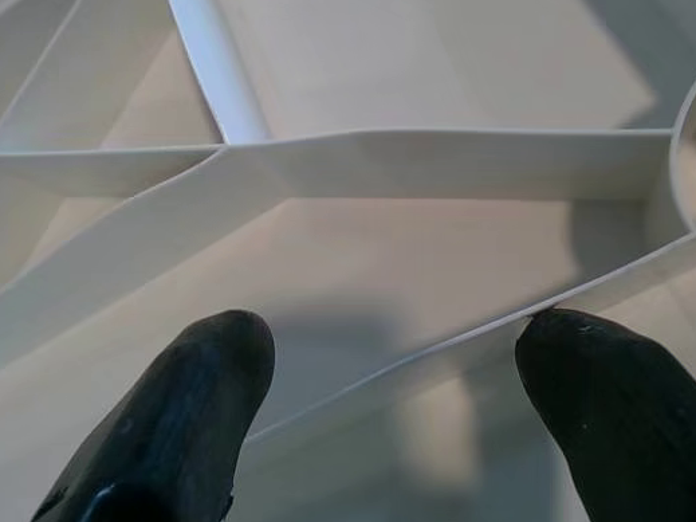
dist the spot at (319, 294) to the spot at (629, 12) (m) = 0.11
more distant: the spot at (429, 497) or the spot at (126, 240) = spot at (126, 240)
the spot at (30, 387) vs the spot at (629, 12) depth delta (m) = 0.05
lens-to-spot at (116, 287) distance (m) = 0.18
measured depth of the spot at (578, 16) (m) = 0.15
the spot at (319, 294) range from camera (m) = 0.15
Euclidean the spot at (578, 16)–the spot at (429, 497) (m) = 0.13
